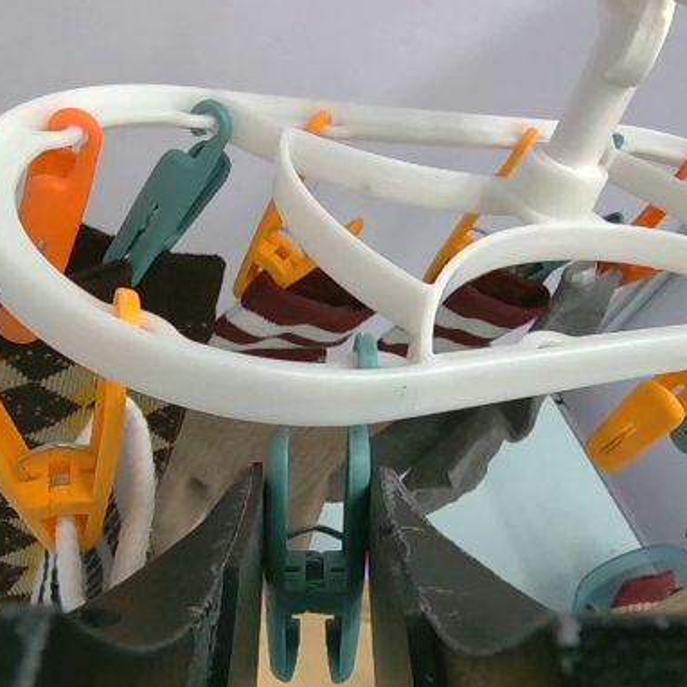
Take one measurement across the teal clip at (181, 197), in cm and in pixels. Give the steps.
True size ≈ 1.9 cm
Endpoints: (150, 176), (202, 211)
Apparent size = √((202 - 150)² + (211 - 176)²) = 63 px
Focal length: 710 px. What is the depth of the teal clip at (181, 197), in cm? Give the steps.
Distance from the camera = focal length × true size / apparent size = 710 × 1.9 / 63 = 21.4 cm
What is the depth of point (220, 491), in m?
0.356
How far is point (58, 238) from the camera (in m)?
0.199
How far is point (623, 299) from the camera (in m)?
0.949
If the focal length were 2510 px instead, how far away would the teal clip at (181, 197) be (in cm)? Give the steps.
Distance from the camera = focal length × true size / apparent size = 2510 × 1.9 / 63 = 75.7 cm
